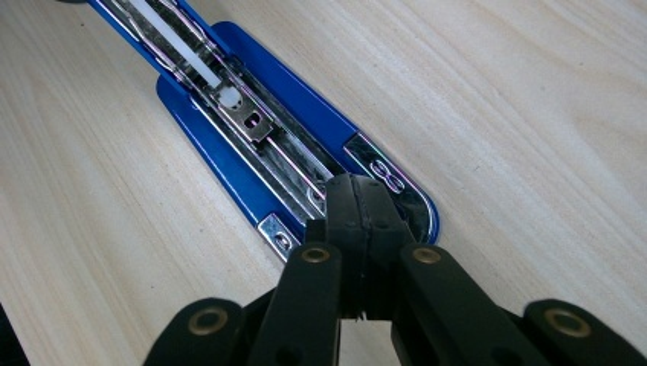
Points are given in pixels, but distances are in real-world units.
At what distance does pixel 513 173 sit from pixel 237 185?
0.356ft

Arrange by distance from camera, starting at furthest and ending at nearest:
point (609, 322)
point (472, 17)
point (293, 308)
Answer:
point (472, 17)
point (609, 322)
point (293, 308)

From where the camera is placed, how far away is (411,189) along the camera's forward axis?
0.115 metres

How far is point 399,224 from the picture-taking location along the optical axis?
8.0 centimetres

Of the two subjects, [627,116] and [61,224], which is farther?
[61,224]

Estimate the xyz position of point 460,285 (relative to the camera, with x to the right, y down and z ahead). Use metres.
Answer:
(0.026, 0.019, 0.062)

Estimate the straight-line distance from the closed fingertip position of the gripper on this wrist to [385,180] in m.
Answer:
0.016

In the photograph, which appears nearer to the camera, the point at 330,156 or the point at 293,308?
the point at 293,308

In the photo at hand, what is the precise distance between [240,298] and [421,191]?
0.084m

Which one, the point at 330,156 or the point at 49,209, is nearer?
the point at 330,156

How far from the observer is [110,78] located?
0.163m

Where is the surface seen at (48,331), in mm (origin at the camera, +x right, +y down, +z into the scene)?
(-122, 66, 146)

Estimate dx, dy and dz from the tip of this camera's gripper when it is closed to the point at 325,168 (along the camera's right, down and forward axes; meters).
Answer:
(-0.008, -0.014, 0.015)

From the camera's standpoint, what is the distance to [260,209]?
0.130 m

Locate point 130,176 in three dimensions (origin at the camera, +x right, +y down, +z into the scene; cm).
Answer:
(-8.9, -0.4, 15.2)

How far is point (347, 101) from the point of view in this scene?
14.3 cm

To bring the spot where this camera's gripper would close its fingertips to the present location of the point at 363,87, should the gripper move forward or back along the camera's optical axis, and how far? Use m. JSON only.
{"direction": "forward", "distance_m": 0.030}

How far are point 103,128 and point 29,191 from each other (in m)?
0.047

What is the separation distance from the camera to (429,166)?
133 millimetres

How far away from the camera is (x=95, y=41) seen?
0.168m

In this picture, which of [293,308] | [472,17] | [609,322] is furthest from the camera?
[472,17]

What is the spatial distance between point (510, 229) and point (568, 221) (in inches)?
0.82

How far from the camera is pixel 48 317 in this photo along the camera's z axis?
0.147 m

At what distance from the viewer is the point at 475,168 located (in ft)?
0.427

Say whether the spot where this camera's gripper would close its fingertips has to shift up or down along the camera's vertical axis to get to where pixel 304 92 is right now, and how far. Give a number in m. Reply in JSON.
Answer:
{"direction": "up", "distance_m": 0.046}

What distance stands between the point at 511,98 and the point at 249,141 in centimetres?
10.7

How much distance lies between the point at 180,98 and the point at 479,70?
5.00 inches
